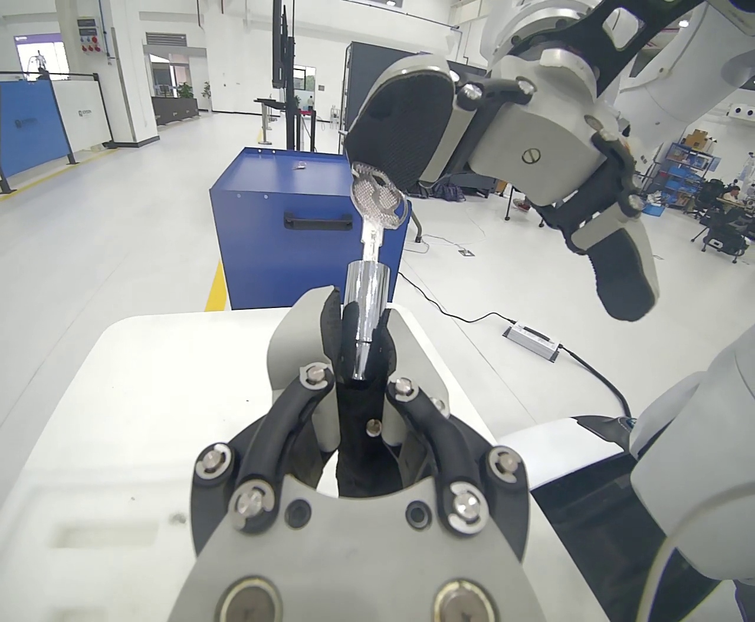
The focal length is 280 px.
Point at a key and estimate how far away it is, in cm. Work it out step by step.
Pixel: (376, 197)
Endpoints: (359, 213), (407, 204)
Span in pixels = sqrt((407 - 359)^2 + (213 - 204)^2) = 49 px
True span: about 2.4 cm
Depth = focal length * true span / span in pixels = 280 * 2.4 / 49 = 13.7 cm
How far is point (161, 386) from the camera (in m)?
0.414
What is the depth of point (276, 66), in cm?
183.6
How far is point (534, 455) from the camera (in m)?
0.658
